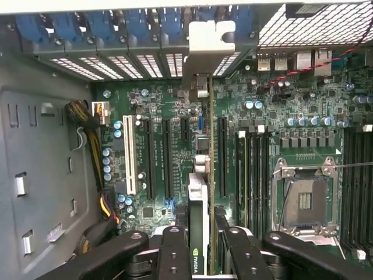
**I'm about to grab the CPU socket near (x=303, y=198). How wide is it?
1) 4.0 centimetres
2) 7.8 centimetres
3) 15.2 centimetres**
2

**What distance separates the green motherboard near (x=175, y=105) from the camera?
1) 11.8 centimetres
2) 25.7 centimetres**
2

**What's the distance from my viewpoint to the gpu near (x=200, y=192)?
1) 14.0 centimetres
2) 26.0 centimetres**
1

